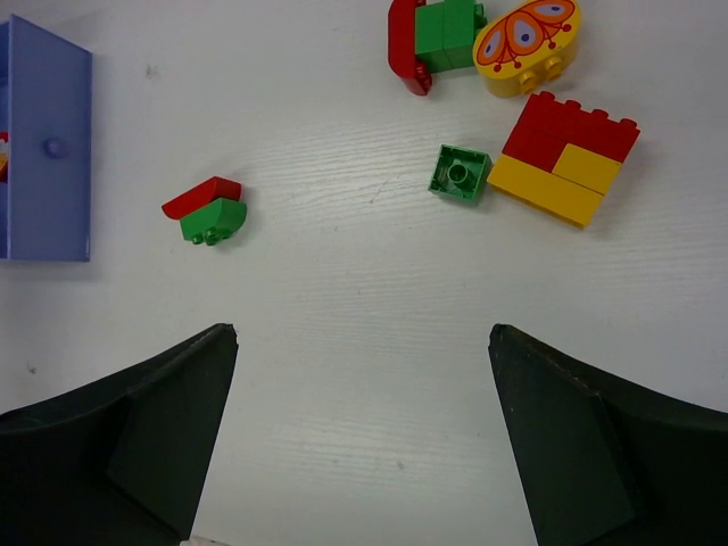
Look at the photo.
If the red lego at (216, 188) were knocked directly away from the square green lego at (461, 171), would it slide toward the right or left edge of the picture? left
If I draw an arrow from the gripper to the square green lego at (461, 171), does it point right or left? right
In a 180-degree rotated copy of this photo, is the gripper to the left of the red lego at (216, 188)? yes
